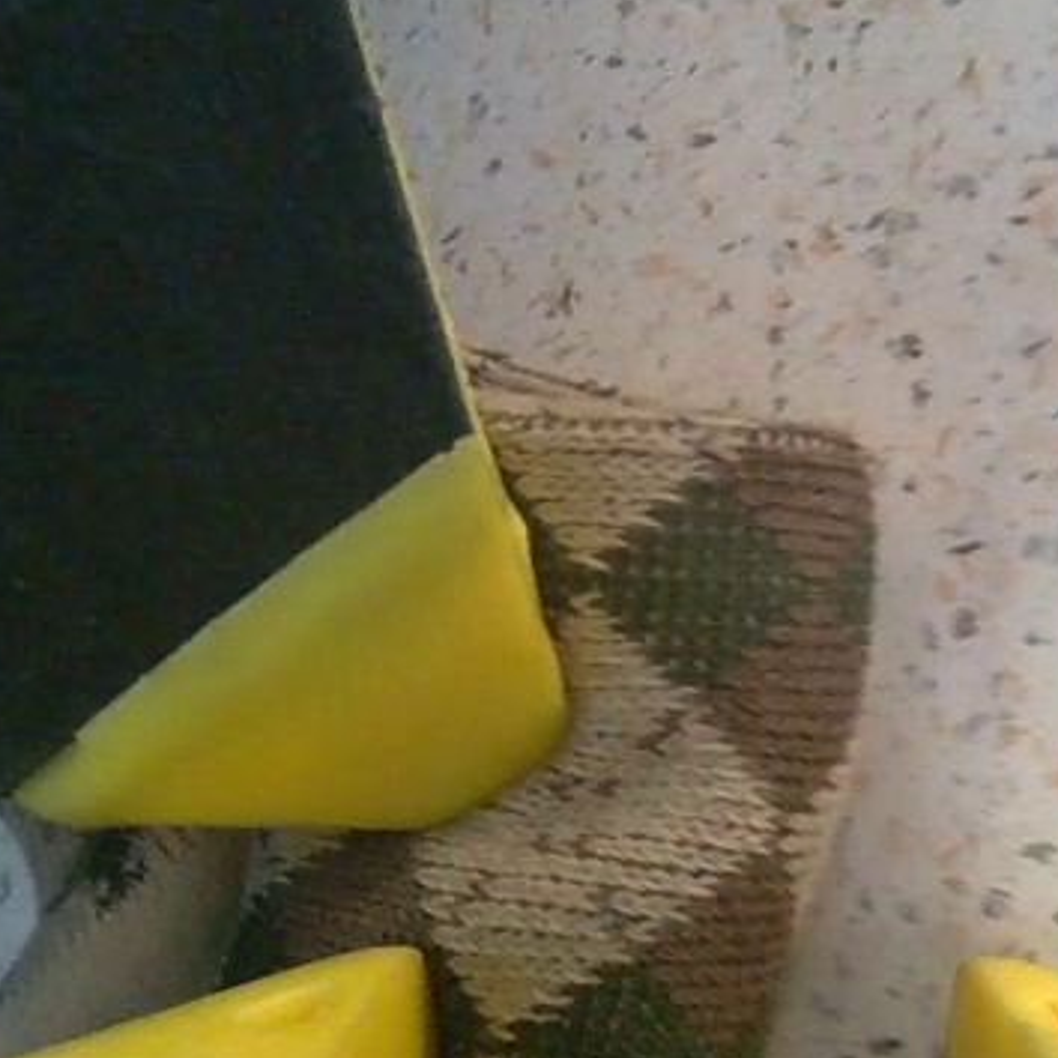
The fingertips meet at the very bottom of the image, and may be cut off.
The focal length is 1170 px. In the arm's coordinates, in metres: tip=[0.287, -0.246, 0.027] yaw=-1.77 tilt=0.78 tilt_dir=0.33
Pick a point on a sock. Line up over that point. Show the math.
Sock: at (641, 865)
Where the gripper would land: (685, 1023)
Error right in the picture ≈ -0.003 m
Error up in the picture ≈ 0.013 m
Picture right, in the arm's axes = (cos(yaw), sin(yaw)) = (cos(-1.77), sin(-1.77)) = (-0.198, -0.980)
Picture up, in the arm's axes = (-sin(yaw), cos(yaw)) = (0.980, -0.198)
Move = error right × picture right + error up × picture up = -0.003 × (-0.198, -0.980) + 0.013 × (0.980, -0.198) = (0.013, 0.000) m
Goal = tip + move = (0.287, -0.246) + (0.013, 0.000) = (0.300, -0.246) m
Length of the move = √(0.013² + 0.000²) = 0.013 m
Lined up before moving (within 0.02 m)? 0.013 < 0.02, so yes
